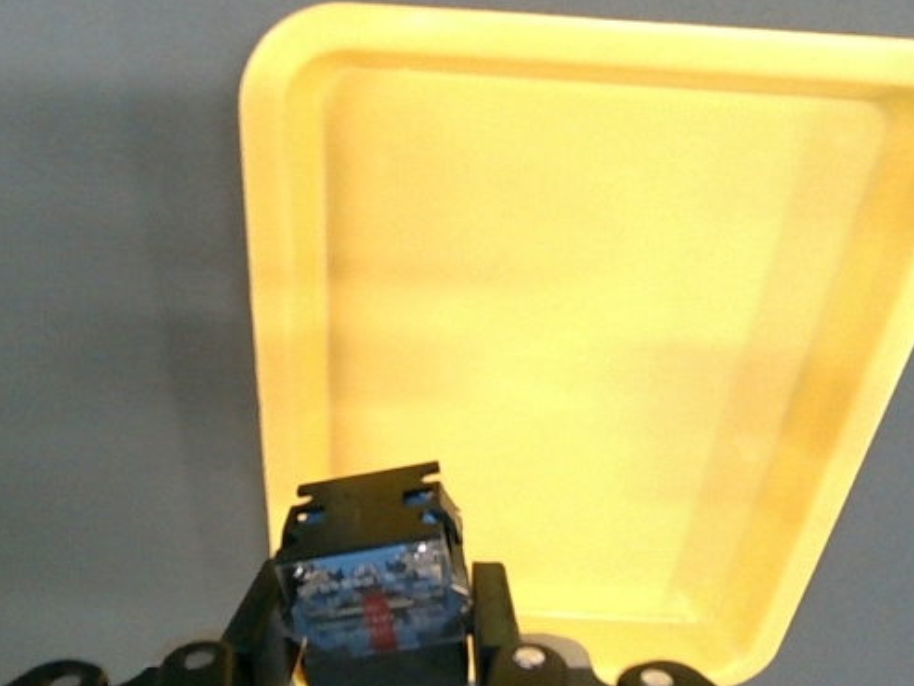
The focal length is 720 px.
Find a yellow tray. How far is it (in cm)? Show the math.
Pixel: (615, 270)
Endpoints: (255, 326), (901, 369)
Span in the image = sqrt((901 - 255)^2 + (369 - 326)^2) = 647 px
True span ≈ 26.4 cm
Distance from the camera = focal length * true span / span in the image = 720 * 26.4 / 647 = 29.4 cm
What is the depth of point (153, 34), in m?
0.26
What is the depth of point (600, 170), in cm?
28.2
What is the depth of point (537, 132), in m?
0.28
